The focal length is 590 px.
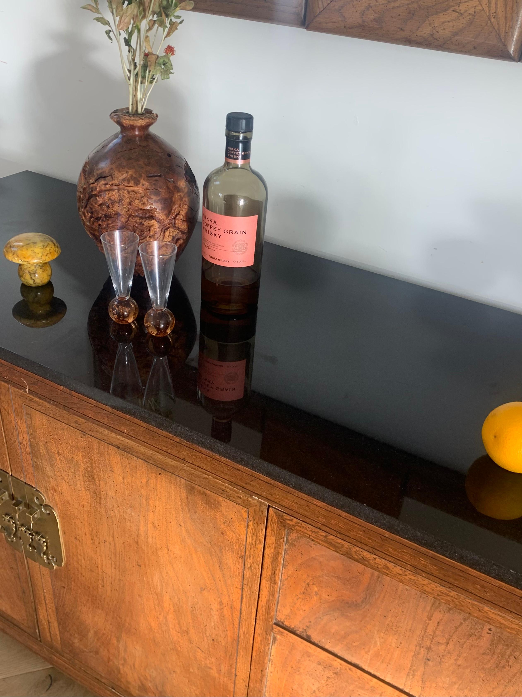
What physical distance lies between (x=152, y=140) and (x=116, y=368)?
383 millimetres

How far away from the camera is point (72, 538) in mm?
953

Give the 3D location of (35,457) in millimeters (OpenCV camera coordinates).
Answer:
(-344, 166, 903)

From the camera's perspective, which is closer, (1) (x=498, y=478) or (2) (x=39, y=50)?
(1) (x=498, y=478)

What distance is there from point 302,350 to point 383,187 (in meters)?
0.35

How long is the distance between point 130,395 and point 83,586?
44 cm

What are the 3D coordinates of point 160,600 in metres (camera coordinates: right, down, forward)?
(-0.15, 0.38, 0.90)

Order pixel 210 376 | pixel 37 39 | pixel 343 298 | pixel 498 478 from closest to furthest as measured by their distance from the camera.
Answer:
1. pixel 498 478
2. pixel 210 376
3. pixel 343 298
4. pixel 37 39

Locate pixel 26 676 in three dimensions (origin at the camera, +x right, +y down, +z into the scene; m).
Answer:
(-0.50, 0.70, 1.27)

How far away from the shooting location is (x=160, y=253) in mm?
855

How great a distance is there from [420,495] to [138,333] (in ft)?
1.52

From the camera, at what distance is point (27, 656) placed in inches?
51.3

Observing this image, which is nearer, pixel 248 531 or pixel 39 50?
pixel 248 531

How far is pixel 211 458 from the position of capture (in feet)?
2.34

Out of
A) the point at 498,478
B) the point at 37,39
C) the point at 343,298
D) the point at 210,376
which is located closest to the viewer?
the point at 498,478

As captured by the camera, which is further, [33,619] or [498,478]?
[33,619]

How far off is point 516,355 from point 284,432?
425 mm

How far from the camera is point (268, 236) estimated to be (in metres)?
1.19

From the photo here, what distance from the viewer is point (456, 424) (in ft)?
2.49

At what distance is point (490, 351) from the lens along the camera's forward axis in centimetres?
92

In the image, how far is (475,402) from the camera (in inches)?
31.7

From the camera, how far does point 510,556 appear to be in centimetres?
59

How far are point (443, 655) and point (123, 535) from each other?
0.46 metres
